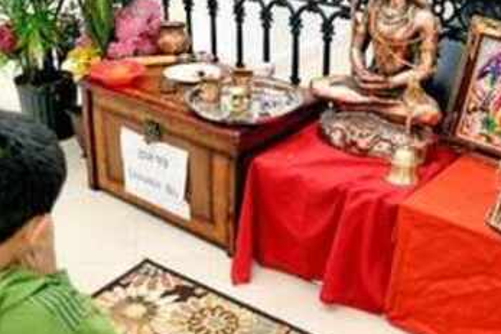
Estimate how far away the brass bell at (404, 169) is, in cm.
204.1
